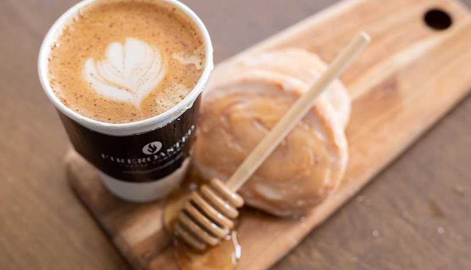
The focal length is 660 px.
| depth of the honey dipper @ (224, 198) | 36 centimetres |
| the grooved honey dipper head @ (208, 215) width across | 3 centimetres |
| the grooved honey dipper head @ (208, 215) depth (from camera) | 36 centimetres |
